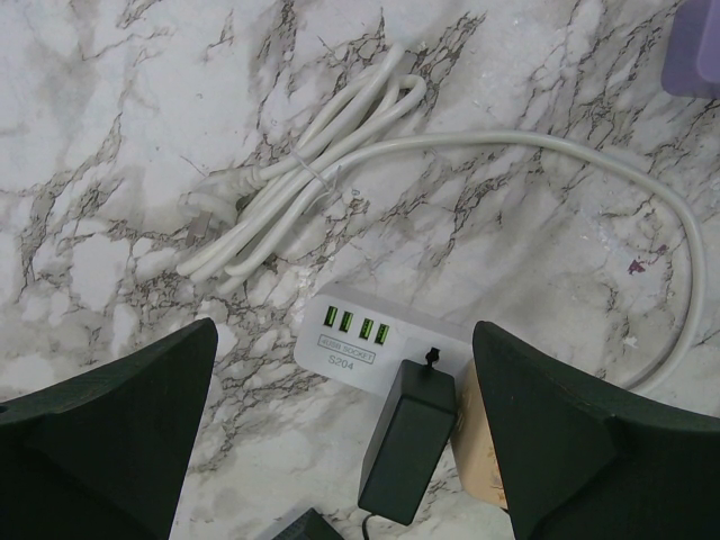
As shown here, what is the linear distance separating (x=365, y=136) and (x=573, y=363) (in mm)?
188

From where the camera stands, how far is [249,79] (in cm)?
26.8

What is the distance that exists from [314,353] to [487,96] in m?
0.18

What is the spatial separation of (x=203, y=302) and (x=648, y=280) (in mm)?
282

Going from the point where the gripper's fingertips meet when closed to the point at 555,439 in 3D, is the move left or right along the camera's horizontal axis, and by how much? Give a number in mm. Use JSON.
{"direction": "right", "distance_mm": 45}

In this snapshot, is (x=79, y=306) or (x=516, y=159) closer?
(x=516, y=159)

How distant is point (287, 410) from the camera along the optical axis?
0.997 ft

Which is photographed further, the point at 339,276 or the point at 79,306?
the point at 79,306

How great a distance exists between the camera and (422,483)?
219mm

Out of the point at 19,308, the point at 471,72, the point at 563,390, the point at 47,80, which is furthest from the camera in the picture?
the point at 19,308

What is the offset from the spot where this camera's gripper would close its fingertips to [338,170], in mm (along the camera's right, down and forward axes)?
(-7, -76, 93)

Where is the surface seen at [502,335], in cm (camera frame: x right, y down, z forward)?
(3.9, 1.7, 12.5)

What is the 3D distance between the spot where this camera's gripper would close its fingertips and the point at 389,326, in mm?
107

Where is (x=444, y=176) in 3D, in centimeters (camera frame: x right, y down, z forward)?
(4.9, -6.0, 26.4)

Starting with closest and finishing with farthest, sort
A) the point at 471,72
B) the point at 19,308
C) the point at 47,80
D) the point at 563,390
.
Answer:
1. the point at 563,390
2. the point at 471,72
3. the point at 47,80
4. the point at 19,308

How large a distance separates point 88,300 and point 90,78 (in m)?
0.15

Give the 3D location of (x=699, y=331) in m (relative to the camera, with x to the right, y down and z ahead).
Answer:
(0.202, 0.034, 0.263)

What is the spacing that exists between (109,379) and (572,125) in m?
0.26

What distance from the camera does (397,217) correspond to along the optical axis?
0.893 ft

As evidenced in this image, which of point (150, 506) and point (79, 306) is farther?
point (79, 306)

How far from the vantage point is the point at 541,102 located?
0.25 meters

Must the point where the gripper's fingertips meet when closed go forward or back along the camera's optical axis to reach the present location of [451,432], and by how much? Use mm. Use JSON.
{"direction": "forward", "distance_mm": 64}

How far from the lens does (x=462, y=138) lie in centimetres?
25.4

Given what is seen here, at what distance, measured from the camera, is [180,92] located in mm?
274

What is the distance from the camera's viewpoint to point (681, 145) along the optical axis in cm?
24.6

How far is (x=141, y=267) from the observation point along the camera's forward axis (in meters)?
0.30

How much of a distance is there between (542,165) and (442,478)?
0.21 m
